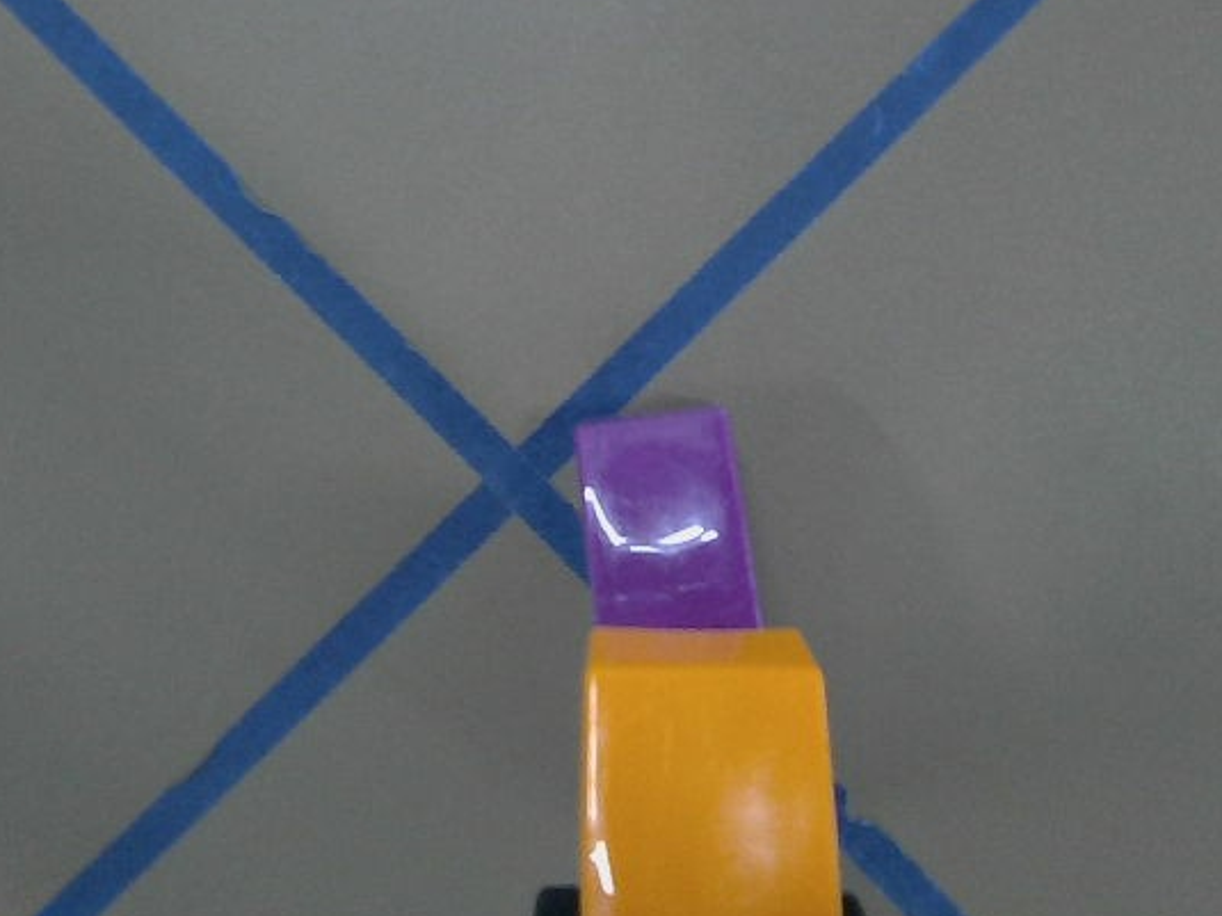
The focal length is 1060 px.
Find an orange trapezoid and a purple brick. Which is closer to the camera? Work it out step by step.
Orange trapezoid: at (706, 770), depth ≈ 14.4 cm
Purple brick: at (668, 519), depth ≈ 20.2 cm
Comparison: 14.4 < 20.2
Answer: orange trapezoid
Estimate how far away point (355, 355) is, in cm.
23.1
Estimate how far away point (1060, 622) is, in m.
0.228
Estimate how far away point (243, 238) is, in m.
0.231
